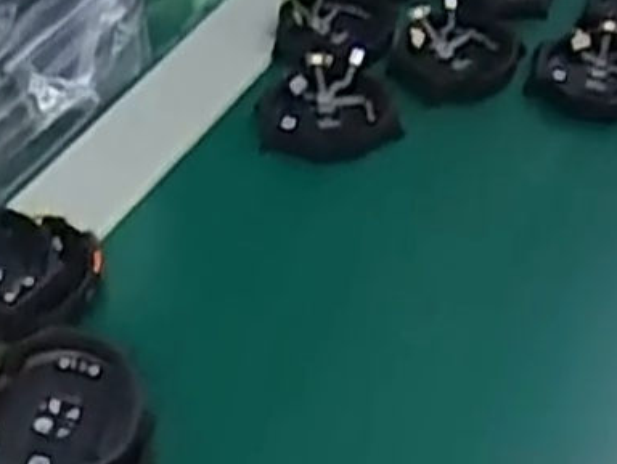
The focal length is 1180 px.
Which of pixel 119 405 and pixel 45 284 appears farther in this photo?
pixel 45 284

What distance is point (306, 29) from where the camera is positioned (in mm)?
521

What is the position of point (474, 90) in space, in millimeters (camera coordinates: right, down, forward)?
(68, -58, 485)

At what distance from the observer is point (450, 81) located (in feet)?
1.603

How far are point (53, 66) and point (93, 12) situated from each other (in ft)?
0.088

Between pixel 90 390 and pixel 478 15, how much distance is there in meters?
0.264

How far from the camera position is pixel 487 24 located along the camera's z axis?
52.0 centimetres

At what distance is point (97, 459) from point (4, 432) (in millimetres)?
28

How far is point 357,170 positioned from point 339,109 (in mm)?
32

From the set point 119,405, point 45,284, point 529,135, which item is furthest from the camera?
point 529,135

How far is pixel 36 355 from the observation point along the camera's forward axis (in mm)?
351

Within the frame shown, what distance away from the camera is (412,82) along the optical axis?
19.19 inches

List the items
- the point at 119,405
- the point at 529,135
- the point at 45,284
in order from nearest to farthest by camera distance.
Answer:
the point at 119,405
the point at 45,284
the point at 529,135

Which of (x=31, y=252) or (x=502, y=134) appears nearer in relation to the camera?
(x=31, y=252)

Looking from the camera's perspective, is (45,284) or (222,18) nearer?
(45,284)

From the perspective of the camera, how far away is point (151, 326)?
517 mm

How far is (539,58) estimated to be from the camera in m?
0.494

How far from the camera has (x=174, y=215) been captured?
19.11 inches

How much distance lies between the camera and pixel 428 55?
0.501m

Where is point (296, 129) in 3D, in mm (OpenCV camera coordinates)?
(-5, -40, 469)

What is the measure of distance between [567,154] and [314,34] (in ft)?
0.410

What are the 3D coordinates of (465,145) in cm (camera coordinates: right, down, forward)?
(6.2, -3.4, 46.9)

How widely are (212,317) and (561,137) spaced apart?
164 mm
